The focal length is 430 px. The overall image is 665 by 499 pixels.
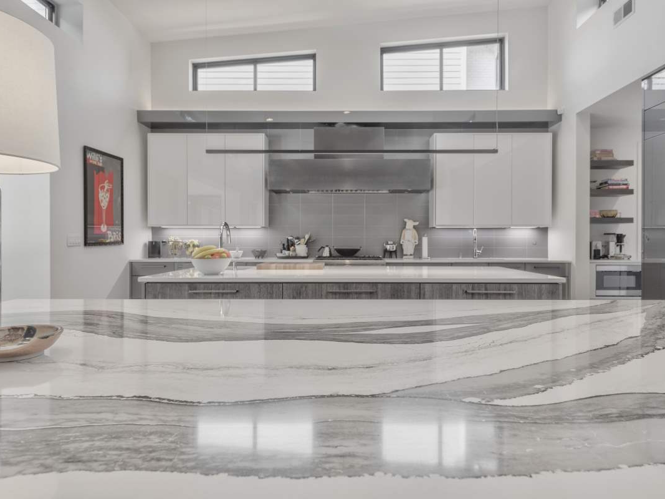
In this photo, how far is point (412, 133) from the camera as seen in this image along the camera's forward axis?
5256 millimetres

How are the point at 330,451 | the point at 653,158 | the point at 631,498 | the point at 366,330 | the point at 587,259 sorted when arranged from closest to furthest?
the point at 631,498 → the point at 330,451 → the point at 366,330 → the point at 653,158 → the point at 587,259

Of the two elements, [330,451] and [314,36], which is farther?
[314,36]

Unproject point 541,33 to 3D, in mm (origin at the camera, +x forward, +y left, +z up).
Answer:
(5059, -2528, 2611)

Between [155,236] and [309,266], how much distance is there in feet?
10.4

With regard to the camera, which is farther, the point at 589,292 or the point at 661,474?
the point at 589,292

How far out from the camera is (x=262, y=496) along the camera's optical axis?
14.2 inches

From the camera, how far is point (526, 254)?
5.15 m

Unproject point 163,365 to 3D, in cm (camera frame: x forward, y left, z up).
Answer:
(73, 29, -20)

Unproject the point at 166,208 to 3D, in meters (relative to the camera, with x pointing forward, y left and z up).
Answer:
(5.10, 1.96, 0.49)

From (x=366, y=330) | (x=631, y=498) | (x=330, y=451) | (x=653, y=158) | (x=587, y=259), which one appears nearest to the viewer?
(x=631, y=498)

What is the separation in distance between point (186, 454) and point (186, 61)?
573 centimetres

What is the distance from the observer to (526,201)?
483 cm

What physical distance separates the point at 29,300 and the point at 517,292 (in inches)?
91.5

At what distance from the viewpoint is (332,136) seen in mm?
4753

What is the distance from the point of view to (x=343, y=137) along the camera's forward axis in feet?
15.5

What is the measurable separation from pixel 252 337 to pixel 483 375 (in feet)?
1.62

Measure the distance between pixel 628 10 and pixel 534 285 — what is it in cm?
286

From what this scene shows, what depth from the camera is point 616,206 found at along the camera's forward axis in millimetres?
4866

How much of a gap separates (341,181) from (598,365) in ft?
14.2

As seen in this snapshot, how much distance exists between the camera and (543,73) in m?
5.08

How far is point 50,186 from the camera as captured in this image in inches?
135

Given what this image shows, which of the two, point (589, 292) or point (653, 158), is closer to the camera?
point (653, 158)
